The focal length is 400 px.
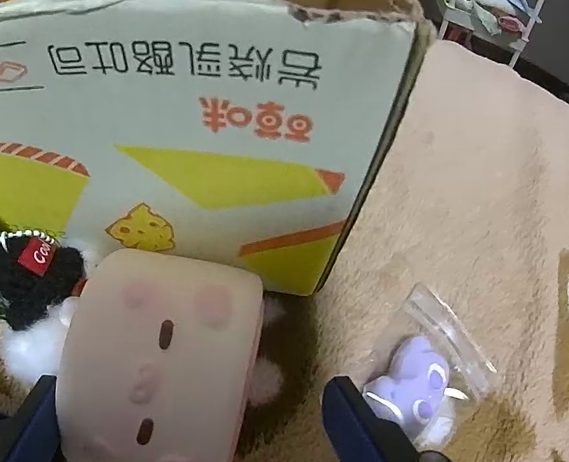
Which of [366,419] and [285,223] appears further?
[285,223]

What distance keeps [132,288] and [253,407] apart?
0.067m

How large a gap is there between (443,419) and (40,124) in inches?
6.87

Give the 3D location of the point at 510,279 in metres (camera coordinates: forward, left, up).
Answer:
(0.181, -0.118, -0.020)

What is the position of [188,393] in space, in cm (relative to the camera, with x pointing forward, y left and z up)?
(8.8, 2.2, -3.9)

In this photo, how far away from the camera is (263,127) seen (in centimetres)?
8.5

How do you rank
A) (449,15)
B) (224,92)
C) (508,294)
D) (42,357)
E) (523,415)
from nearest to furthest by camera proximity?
(224,92) < (42,357) < (523,415) < (508,294) < (449,15)

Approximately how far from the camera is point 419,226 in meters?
0.188

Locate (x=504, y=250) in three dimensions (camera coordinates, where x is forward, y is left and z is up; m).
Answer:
(0.190, -0.119, -0.007)

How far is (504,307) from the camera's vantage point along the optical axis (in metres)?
0.173

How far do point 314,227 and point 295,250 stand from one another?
1.5 centimetres

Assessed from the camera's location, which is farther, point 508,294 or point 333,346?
point 508,294

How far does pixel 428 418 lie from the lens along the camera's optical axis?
13.3 cm

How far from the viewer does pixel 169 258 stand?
0.380ft

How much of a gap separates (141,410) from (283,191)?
0.066 metres

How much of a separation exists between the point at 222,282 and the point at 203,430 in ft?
0.134

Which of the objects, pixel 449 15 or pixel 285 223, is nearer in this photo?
pixel 285 223

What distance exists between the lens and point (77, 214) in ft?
0.396

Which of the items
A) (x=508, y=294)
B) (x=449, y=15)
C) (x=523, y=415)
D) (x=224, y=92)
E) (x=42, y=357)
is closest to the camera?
(x=224, y=92)

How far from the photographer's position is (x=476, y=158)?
0.224 metres

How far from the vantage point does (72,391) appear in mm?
84

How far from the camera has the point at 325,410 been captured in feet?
0.364

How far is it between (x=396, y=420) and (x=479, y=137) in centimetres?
18.9
